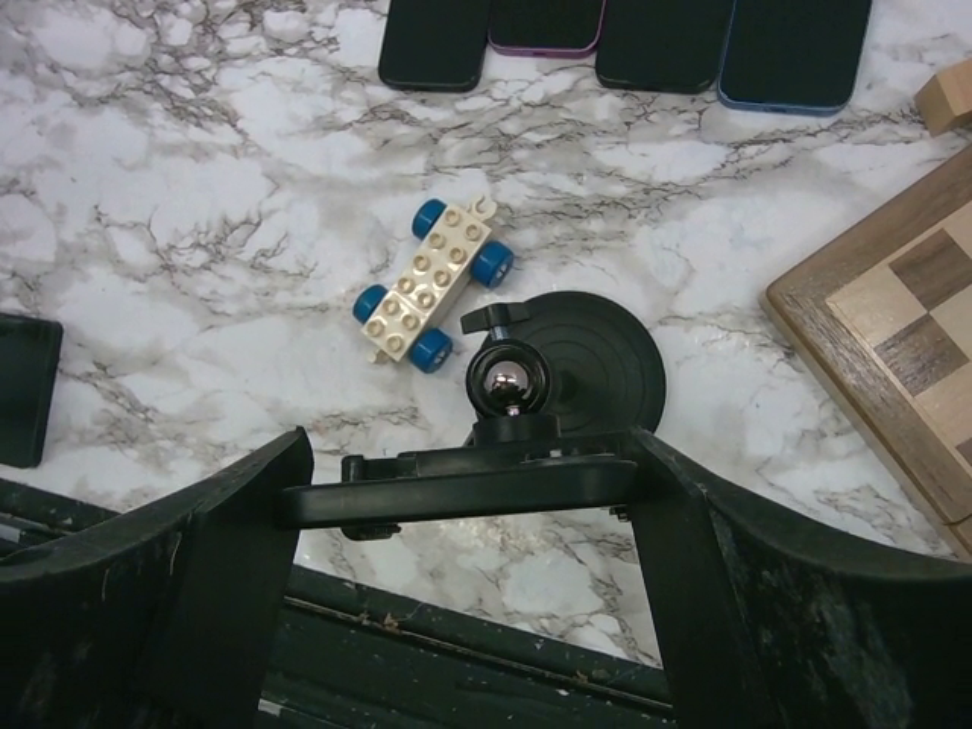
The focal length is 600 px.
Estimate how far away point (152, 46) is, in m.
0.45
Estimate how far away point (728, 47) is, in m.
0.34
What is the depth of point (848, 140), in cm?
32.6
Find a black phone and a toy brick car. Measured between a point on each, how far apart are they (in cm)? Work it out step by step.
Black phone: pixel (659, 44), depth ~ 34.7 cm
Toy brick car: pixel (457, 251), depth ~ 34.8 cm
Difference in the image plane ~ 17.0 cm
Depth difference = 34.8 - 34.7 = 0.1 cm
Straight-line distance = sqrt(difference in the image plane**2 + depth difference**2) = sqrt(17.0**2 + 0.1**2) = 17.0 cm
